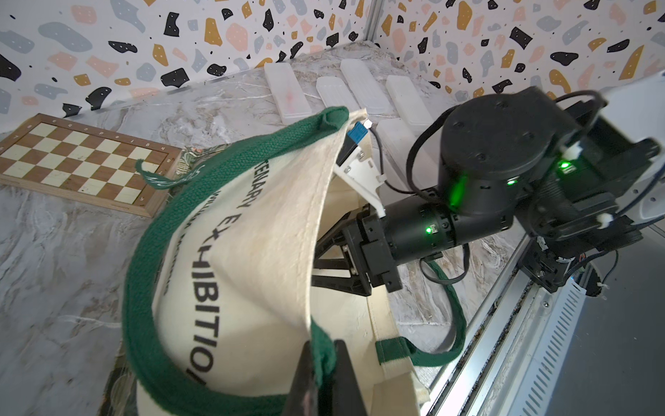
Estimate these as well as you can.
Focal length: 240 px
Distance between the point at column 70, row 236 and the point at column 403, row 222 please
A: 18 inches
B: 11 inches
A
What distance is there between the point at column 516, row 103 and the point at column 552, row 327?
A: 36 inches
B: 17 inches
B
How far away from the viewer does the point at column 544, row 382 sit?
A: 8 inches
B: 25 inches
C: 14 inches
C
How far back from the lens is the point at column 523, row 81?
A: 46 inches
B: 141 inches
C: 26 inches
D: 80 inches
C
